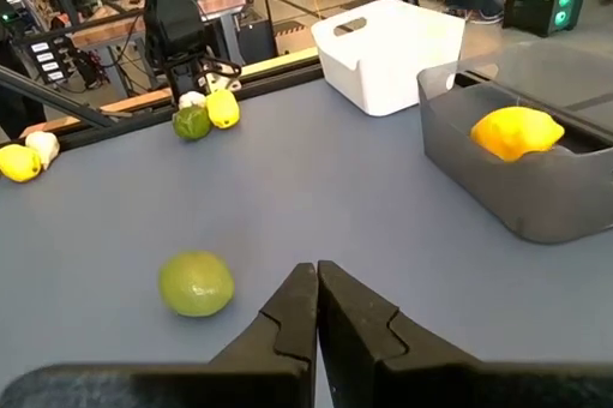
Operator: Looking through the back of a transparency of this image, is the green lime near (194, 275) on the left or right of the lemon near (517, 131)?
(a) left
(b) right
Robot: (b)
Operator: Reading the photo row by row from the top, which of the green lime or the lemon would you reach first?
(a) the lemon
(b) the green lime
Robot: (a)
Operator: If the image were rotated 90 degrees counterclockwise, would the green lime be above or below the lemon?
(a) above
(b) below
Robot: (b)
